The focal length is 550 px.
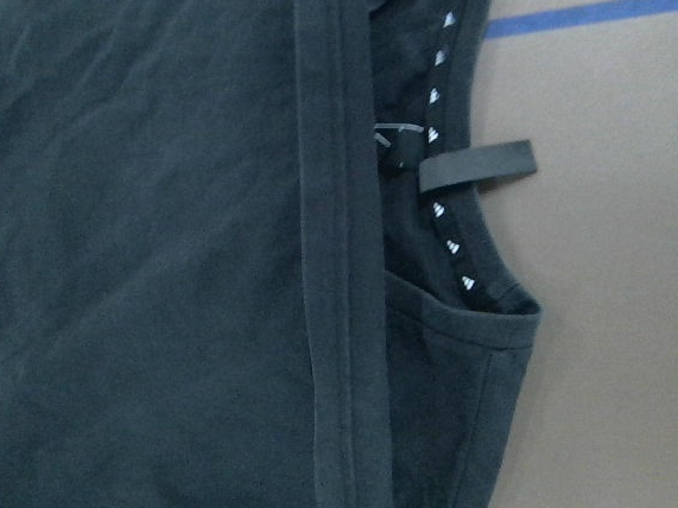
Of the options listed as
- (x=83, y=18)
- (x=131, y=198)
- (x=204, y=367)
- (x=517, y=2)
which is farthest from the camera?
(x=83, y=18)

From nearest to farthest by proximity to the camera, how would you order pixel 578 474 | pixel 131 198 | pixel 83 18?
1. pixel 578 474
2. pixel 131 198
3. pixel 83 18

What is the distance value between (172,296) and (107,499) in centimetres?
11.7

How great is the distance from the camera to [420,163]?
0.269 metres

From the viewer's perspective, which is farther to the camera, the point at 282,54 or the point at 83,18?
the point at 83,18

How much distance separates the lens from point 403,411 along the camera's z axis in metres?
0.264

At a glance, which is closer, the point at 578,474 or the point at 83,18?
the point at 578,474

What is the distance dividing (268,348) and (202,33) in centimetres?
18.7

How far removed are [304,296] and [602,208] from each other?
14.1 cm

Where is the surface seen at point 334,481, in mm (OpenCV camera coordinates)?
(-2, 108, 264)

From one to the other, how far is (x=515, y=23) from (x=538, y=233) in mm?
104

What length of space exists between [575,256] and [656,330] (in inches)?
1.75

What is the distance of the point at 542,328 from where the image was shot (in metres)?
0.253

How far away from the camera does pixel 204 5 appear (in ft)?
1.050

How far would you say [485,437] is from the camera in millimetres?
250

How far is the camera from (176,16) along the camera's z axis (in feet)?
1.068

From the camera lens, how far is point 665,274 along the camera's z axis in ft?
0.785

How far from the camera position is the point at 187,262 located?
307mm

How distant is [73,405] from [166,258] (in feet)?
0.339

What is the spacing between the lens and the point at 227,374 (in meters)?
0.294

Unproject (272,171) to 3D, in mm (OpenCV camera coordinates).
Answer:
(-36, -45, 298)

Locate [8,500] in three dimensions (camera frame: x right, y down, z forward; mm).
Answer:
(-194, 145, 321)

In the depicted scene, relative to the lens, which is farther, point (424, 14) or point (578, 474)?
point (424, 14)
